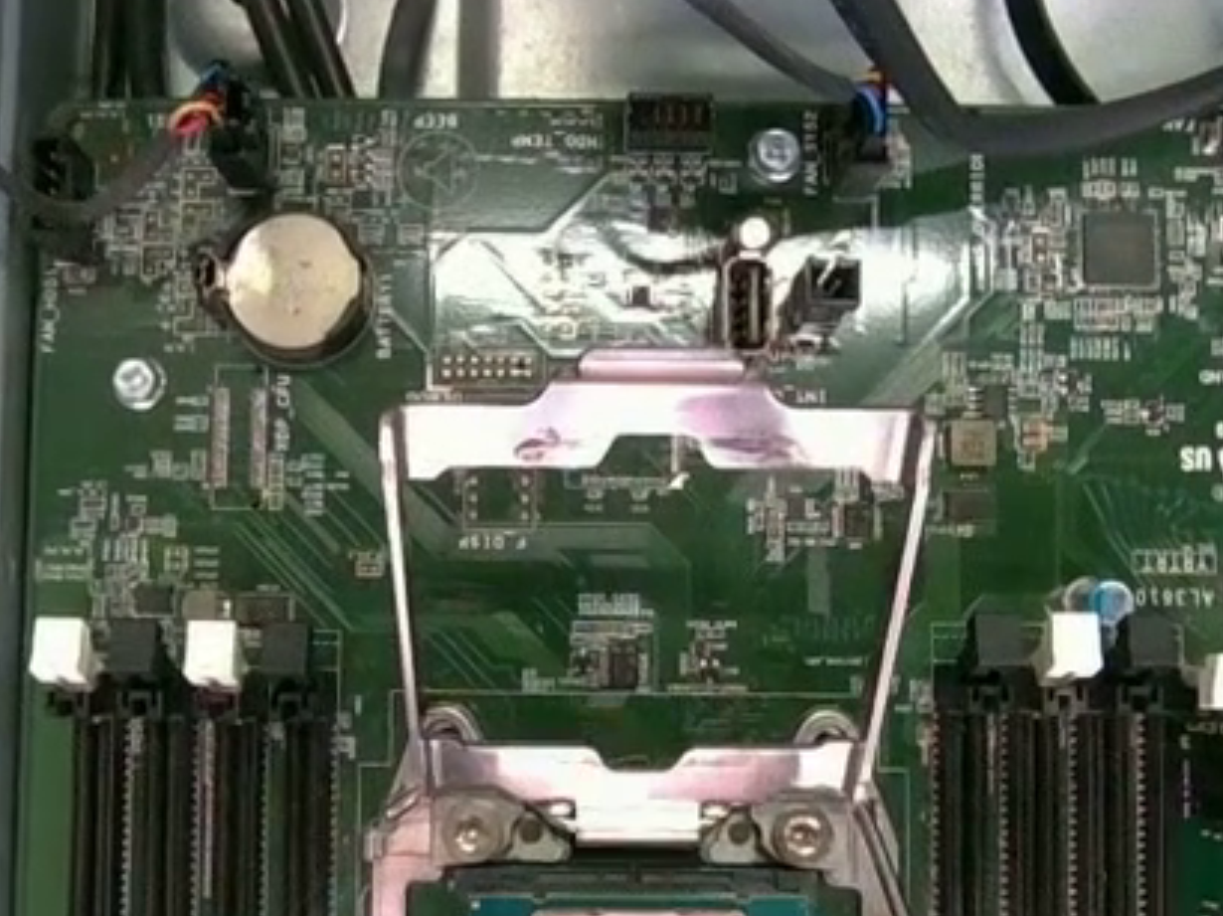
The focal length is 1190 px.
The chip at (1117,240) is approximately 0.5 in in width.
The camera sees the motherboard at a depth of 6.8 in.
